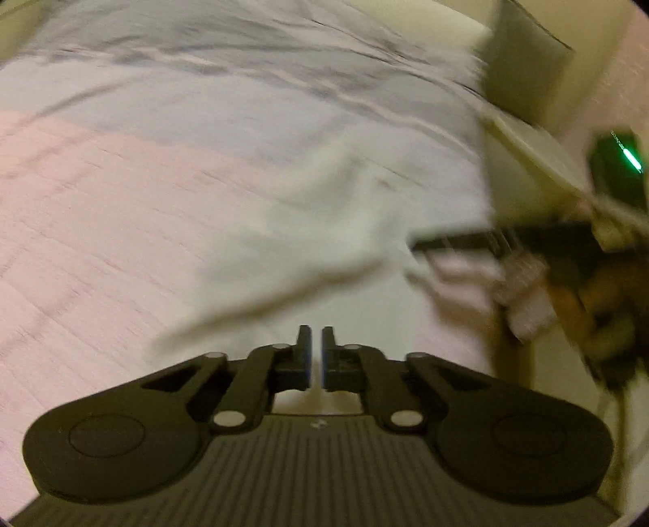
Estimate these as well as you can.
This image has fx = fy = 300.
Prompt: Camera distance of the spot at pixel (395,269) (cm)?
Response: 27.6

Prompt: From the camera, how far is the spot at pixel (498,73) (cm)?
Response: 70.7

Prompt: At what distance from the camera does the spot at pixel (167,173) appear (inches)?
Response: 11.5

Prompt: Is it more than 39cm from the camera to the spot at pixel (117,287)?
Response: No

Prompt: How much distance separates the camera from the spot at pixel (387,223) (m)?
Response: 0.307

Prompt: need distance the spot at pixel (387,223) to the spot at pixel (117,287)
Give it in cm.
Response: 26.6

